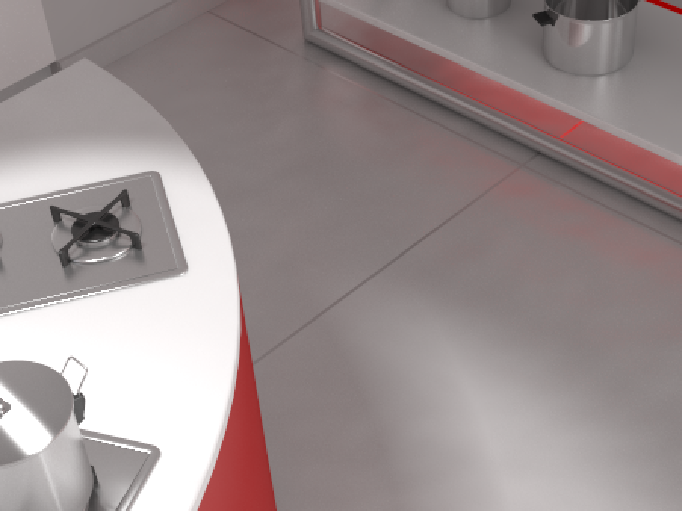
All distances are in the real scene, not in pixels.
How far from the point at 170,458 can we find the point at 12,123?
950 millimetres

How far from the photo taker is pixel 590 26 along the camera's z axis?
333cm

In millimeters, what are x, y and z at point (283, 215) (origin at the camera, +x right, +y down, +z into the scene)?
(-159, -110, 3747)

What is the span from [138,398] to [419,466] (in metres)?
1.14

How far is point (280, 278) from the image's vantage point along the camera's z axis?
11.6 feet

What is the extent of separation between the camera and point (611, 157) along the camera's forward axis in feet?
12.6

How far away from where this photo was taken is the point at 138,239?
7.42 ft

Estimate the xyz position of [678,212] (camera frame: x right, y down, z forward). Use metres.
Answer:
(0.90, -0.12, 3.58)

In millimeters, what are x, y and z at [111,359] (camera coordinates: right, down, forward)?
(-356, 161, 2089)

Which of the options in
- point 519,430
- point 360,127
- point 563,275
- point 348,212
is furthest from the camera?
point 360,127

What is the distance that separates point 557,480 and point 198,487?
4.23 feet

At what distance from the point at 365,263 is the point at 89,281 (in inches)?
56.1

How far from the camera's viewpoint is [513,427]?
10.1 feet

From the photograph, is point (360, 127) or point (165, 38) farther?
point (165, 38)

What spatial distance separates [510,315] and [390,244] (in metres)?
0.42

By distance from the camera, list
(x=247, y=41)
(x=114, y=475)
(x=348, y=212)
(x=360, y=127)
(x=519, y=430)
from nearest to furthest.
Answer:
1. (x=114, y=475)
2. (x=519, y=430)
3. (x=348, y=212)
4. (x=360, y=127)
5. (x=247, y=41)

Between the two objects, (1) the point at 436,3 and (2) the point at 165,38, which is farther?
(2) the point at 165,38

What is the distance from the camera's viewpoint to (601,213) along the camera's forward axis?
12.0 feet

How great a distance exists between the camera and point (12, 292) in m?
2.22

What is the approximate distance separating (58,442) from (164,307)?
19.2 inches

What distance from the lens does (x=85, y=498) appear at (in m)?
1.81

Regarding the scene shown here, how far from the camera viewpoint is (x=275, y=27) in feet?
14.8

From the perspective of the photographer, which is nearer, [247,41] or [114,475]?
[114,475]
